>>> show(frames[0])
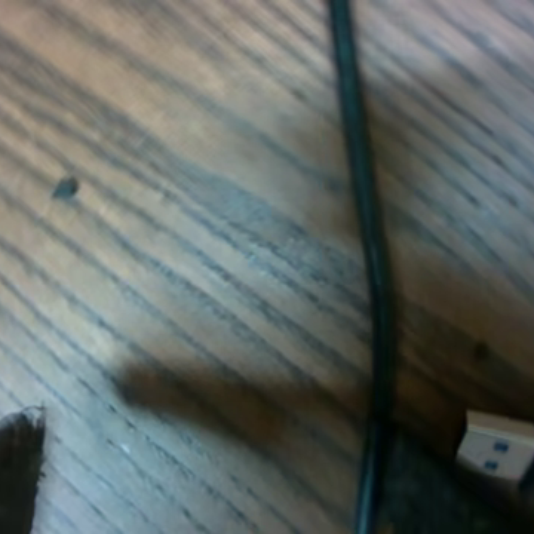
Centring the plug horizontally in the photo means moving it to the left.
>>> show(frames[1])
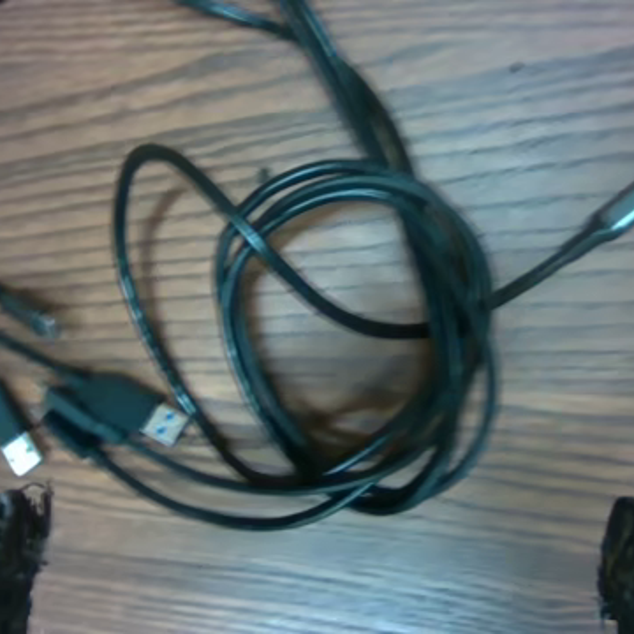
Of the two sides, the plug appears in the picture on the left.
